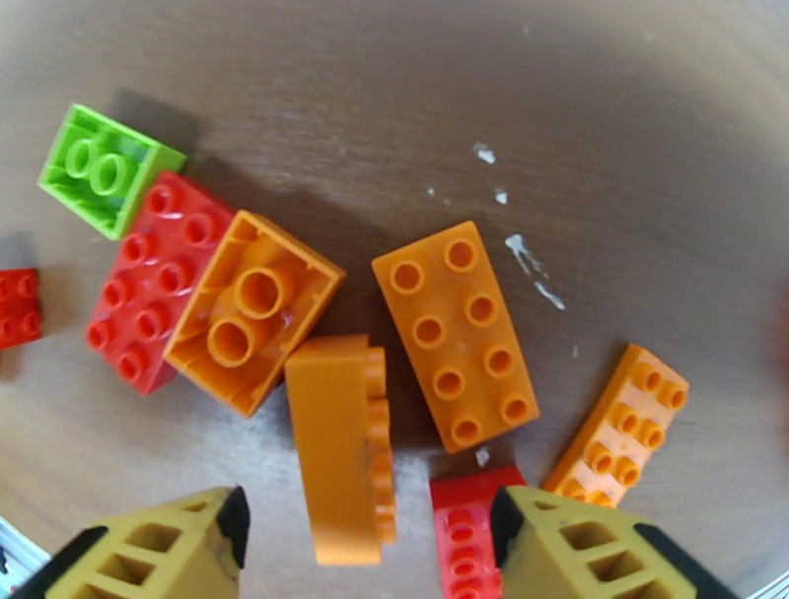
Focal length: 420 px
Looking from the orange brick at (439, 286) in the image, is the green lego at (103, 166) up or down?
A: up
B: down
A
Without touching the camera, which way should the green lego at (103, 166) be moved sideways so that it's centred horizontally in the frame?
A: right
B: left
A
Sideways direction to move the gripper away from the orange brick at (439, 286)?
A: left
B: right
A
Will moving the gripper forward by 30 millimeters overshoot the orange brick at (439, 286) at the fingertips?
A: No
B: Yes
A
